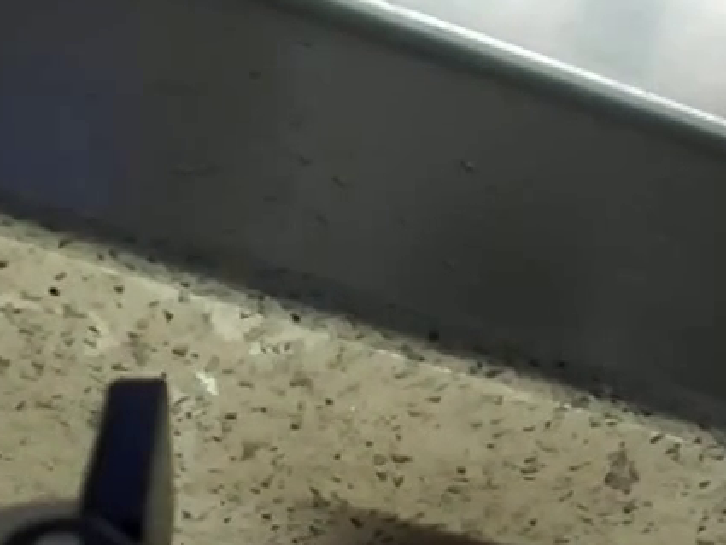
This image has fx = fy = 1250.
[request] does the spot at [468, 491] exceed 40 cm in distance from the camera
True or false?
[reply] false
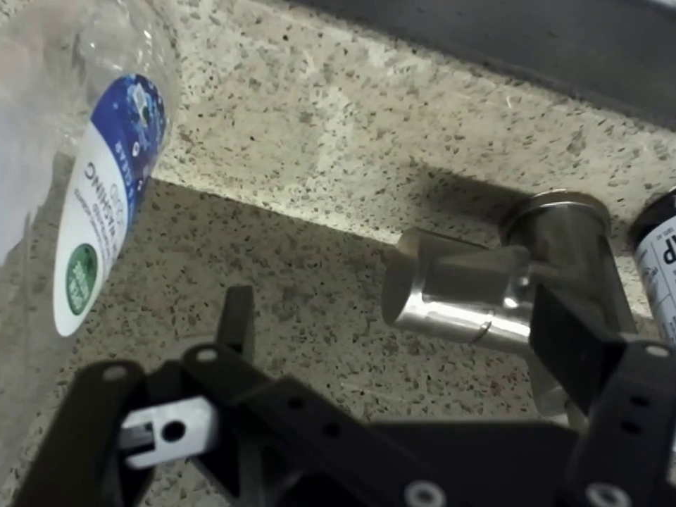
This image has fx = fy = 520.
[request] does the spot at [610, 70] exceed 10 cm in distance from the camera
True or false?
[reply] true
